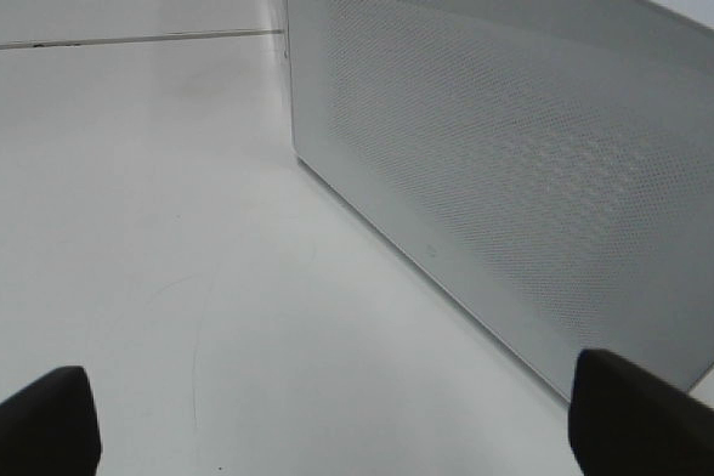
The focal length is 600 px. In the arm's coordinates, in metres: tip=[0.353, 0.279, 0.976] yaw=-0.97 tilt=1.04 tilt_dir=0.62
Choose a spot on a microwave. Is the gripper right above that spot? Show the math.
Microwave: pixel (533, 146)
Going straight down, the gripper lands: below the picture
Gap right in the picture ≈ 0.101 m
Gap up in the picture ≈ 0.189 m
Picture right, in the arm's axes = (cos(yaw), sin(yaw)) = (cos(-0.97), sin(-0.97)) = (0.565, -0.825)
Picture up, in the arm's axes = (-sin(yaw), cos(yaw)) = (0.825, 0.565)
Move = gap right × picture right + gap up × picture up = 0.101 × (0.565, -0.825) + 0.189 × (0.825, 0.565) = (0.213, 0.023) m
Target = tip + move = (0.353, 0.279) + (0.213, 0.023) = (0.566, 0.302) m
Distance to move = √(0.213² + 0.023²) = 0.214 m
Lined up (within 0.02 m)? 0.214 ≥ 0.02, so no
